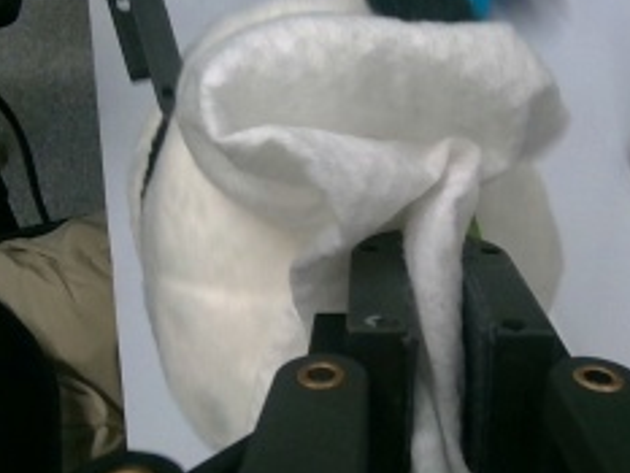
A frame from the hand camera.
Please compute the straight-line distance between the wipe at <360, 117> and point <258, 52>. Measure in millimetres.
Just about 19 mm.
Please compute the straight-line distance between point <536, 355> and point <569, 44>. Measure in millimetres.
Just about 411 mm.
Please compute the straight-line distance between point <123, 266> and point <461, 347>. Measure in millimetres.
Just about 284 mm.
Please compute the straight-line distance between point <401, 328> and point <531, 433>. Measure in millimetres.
Just about 22 mm.
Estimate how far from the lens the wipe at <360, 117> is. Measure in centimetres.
It's 9.6 cm away.
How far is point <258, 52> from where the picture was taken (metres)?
About 0.094 m from the camera.
